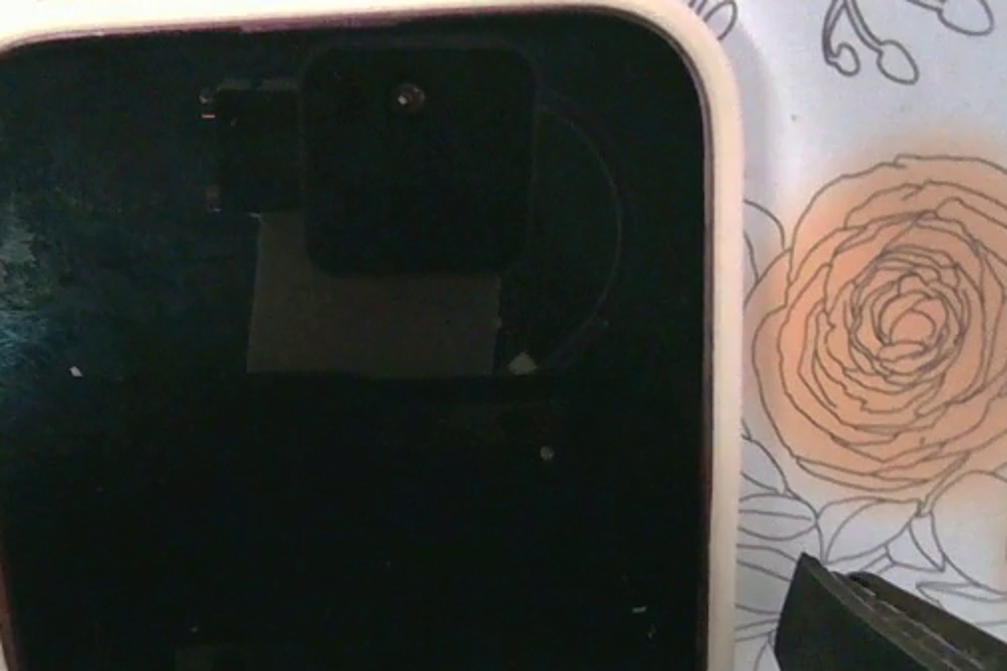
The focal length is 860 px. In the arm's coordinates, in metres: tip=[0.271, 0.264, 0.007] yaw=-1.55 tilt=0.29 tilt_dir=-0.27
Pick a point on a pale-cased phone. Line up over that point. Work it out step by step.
Pale-cased phone: pixel (323, 399)
Spot straight below the gripper: (411, 630)
Gap right in the image ≈ -0.008 m
Gap up in the image ≈ 0.027 m
Image right, in the arm's axes = (cos(yaw), sin(yaw)) = (cos(-1.55), sin(-1.55)) = (0.021, -1.000)
Image up, in the arm's axes = (-sin(yaw), cos(yaw)) = (1.000, 0.021)
Move = gap right × image right + gap up × image up = -0.008 × (0.021, -1.000) + 0.027 × (1.000, 0.021) = (0.027, 0.009) m
Goal = tip + move = (0.271, 0.264) + (0.027, 0.009) = (0.298, 0.273) m
Distance to move = √(0.027² + 0.009²) = 0.028 m
Lined up to begin with (within 0.02 m)? 0.028 ≥ 0.02, so no
